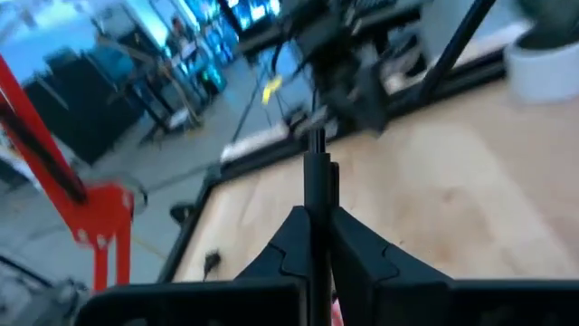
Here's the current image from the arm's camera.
[request] Pick the farther one: the slim black pen located at x=316, y=181 or pixel x=256, y=43.
(A) pixel x=256, y=43
(B) the slim black pen located at x=316, y=181
[reply] A
[request] Which object lies further away from the lens, pixel x=279, y=240 or pixel x=117, y=75?
(A) pixel x=117, y=75
(B) pixel x=279, y=240
[reply] A
[request] Depth estimate for pixel x=247, y=191, please.
(A) 61 cm
(B) 30 cm
[reply] A
[request] what is distance of pixel x=491, y=174 to the camera
(A) 11 cm
(B) 64 cm
(C) 20 cm
(D) 36 cm
[reply] D
[request] How far does pixel x=117, y=75 sit from the slim black pen located at x=316, y=181?
(A) 483 cm
(B) 231 cm
[reply] A
[request] Tell me the distance from the viewpoint to pixel x=362, y=153.
(A) 8 cm
(B) 52 cm
(C) 28 cm
(D) 15 cm
[reply] B
[request] pixel x=234, y=26 further than 200 cm from cam
(A) No
(B) Yes
[reply] A
